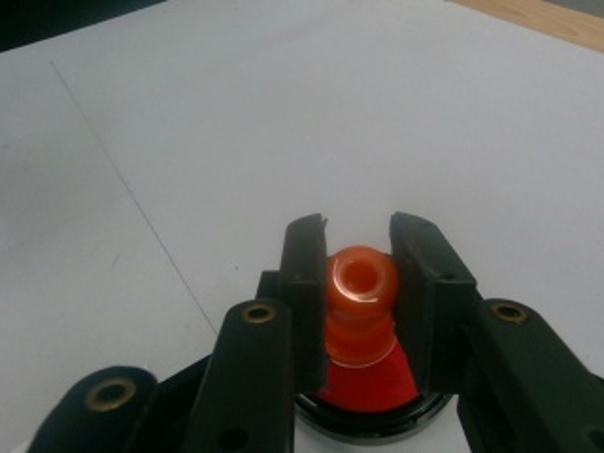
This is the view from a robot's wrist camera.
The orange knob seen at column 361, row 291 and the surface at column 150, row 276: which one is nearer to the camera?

the orange knob seen at column 361, row 291

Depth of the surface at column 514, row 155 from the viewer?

0.208 m

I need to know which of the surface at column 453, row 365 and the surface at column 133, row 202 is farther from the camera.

the surface at column 133, row 202

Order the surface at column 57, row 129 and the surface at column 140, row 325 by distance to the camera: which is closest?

the surface at column 140, row 325

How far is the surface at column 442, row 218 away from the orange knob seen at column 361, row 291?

0.110 m

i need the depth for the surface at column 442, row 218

0.186 m

